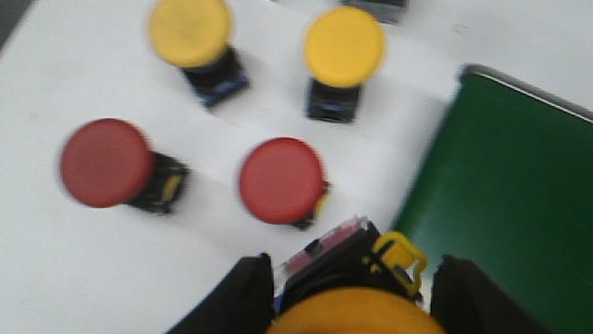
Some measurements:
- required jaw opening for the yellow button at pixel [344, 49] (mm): 36
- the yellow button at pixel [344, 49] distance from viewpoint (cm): 25
